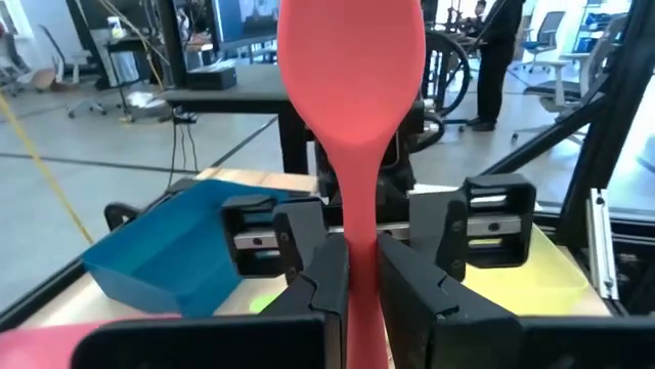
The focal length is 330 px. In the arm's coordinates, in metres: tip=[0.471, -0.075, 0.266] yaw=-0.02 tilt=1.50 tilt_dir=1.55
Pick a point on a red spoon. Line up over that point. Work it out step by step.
Red spoon: at (351, 113)
Spot straight below the gripper: (360, 246)
Error right in the image: about -0.004 m
Error up in the image: about 0.005 m
Image right, in the arm's axes = (cos(yaw), sin(yaw)) = (cos(-0.02), sin(-0.02)) = (1.000, -0.020)
Image up, in the arm's axes = (-sin(yaw), cos(yaw)) = (0.020, 1.000)
Move = error right * image right + error up * image up = -0.004 * (1.000, -0.020) + 0.005 * (0.020, 1.000) = (-0.004, 0.005) m
Target = tip + move = (0.471, -0.075) + (-0.004, 0.005) = (0.467, -0.070) m
Length of the move = sqrt((-0.004)^2 + 0.005^2) = 0.006 m
Lined up already (within 0.02 m)? 0.006 < 0.02, so yes
